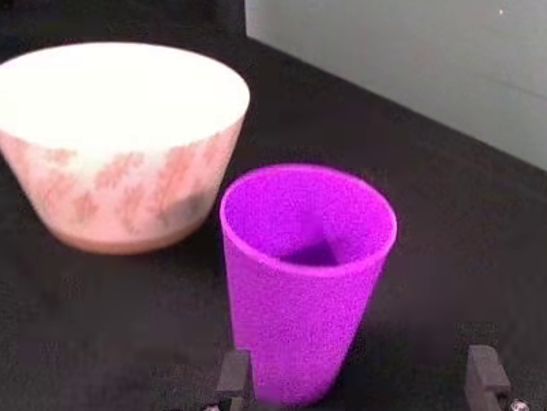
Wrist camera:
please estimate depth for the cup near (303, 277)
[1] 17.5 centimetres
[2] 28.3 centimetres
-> [1] 17.5 centimetres
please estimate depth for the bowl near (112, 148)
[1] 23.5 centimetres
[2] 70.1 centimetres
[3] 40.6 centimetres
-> [1] 23.5 centimetres
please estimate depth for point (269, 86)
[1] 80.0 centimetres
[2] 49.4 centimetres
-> [2] 49.4 centimetres
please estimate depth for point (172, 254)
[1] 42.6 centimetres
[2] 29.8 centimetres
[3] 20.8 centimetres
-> [2] 29.8 centimetres
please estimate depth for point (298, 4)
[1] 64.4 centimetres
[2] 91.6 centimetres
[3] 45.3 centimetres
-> [2] 91.6 centimetres
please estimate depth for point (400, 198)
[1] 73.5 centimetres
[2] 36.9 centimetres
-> [2] 36.9 centimetres
